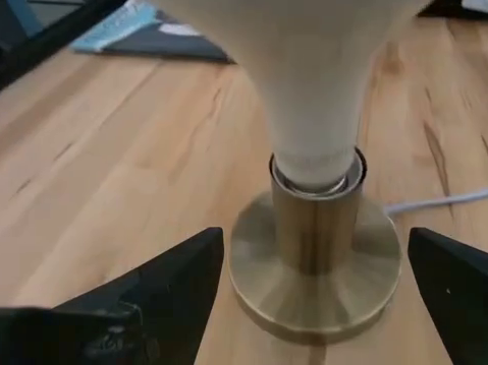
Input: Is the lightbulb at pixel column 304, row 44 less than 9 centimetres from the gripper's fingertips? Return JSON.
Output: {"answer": true}
